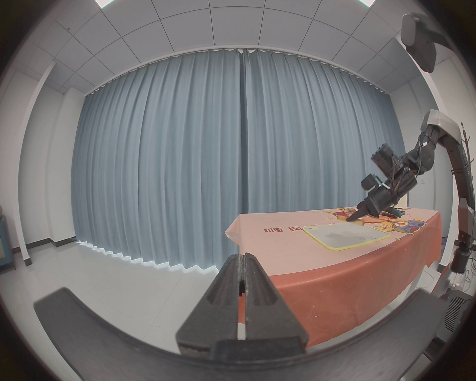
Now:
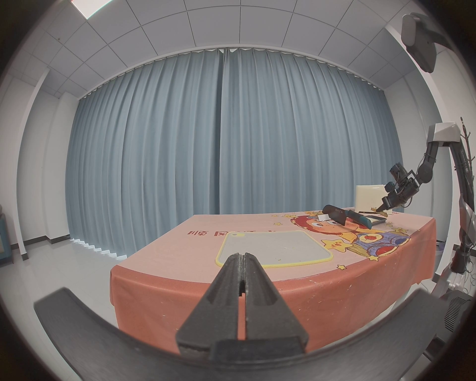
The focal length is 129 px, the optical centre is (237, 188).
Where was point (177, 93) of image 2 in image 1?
[198, 91]
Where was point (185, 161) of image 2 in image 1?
[210, 160]
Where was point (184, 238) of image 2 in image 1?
[270, 236]
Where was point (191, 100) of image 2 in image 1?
[214, 99]
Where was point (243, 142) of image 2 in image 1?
[269, 143]
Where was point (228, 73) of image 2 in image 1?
[250, 74]
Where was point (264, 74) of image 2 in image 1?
[284, 77]
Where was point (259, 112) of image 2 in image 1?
[282, 115]
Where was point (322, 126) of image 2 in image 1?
[338, 130]
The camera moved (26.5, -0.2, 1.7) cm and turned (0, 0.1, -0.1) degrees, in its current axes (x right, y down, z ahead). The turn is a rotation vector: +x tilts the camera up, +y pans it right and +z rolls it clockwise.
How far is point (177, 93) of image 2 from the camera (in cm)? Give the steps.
Same point in image 1: (198, 91)
Lens distortion: too large to triangulate
Depth ~ 124.8 cm
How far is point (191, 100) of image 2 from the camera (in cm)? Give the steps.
Same point in image 1: (214, 99)
Lens distortion: too large to triangulate
Depth ~ 123.9 cm
